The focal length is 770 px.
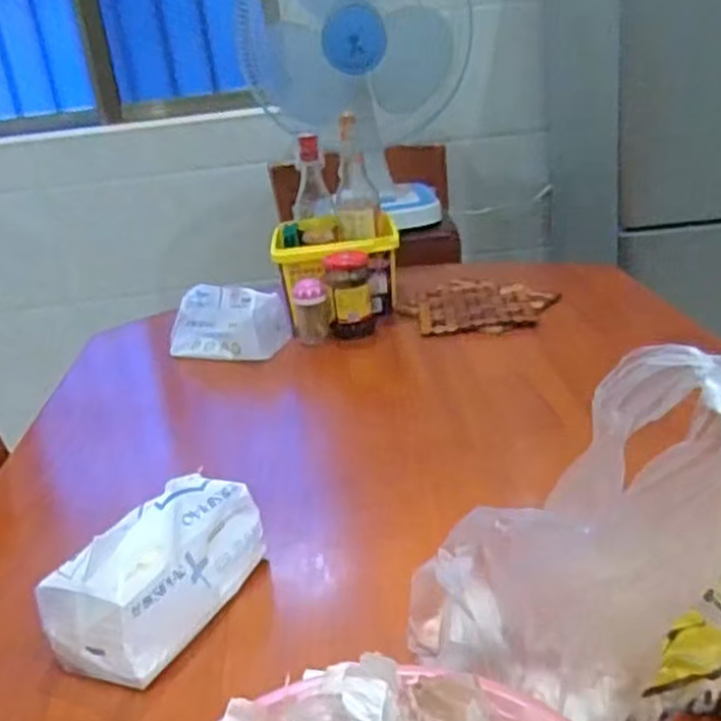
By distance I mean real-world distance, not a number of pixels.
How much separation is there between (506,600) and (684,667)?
0.15 m

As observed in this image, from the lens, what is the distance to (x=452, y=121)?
74.43 inches

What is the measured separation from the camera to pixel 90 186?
2072 millimetres

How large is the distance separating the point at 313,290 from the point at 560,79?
3.707 ft

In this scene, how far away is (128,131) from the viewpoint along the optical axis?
201.7 centimetres

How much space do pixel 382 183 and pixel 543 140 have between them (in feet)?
1.89

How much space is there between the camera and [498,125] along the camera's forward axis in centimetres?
194.9

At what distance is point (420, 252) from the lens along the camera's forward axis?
148.1 centimetres

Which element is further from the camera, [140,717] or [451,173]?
[451,173]

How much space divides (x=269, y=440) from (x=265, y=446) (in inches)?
0.59

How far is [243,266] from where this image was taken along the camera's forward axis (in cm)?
215.6

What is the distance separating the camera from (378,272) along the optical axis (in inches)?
44.91

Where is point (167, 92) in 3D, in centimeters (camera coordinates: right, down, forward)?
(-49.9, -69.3, 198.0)

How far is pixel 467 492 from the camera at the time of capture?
2.275 ft

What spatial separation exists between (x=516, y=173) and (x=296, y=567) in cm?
158.8

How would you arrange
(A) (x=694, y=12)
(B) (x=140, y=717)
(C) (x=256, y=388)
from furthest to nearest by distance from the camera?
(A) (x=694, y=12)
(C) (x=256, y=388)
(B) (x=140, y=717)

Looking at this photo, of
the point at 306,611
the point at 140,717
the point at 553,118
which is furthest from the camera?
the point at 553,118

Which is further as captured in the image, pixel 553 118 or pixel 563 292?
pixel 553 118

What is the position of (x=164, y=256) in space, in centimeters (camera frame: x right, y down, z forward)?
(-55.2, -29.4, 215.7)

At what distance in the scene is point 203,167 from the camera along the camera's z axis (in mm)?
2076

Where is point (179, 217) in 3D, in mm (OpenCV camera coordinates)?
(-502, -397, 2129)

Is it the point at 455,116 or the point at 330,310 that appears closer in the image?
the point at 330,310

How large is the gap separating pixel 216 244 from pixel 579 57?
3.478 ft
